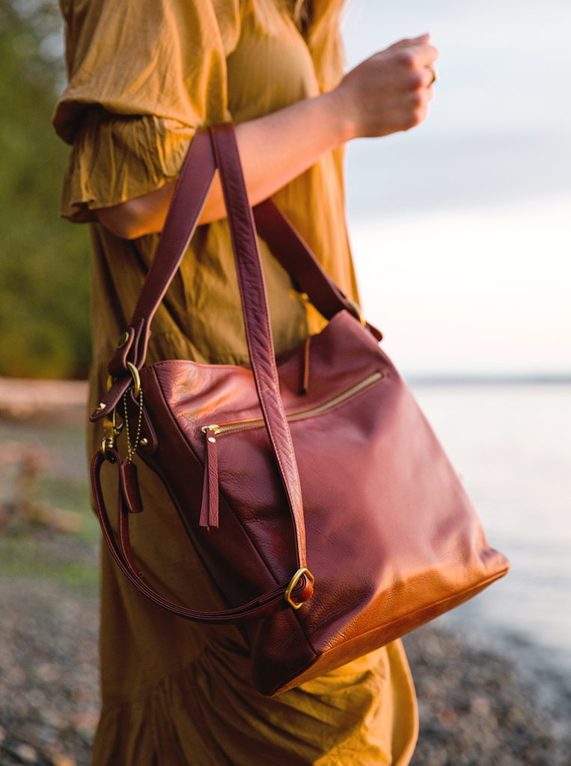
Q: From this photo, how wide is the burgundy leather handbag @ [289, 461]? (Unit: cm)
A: 30.5 centimeters
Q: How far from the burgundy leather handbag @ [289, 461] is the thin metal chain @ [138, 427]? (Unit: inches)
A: 5.5 inches
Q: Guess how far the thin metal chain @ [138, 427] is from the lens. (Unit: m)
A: 0.896 meters
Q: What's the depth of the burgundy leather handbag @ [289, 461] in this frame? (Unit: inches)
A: 34.6 inches
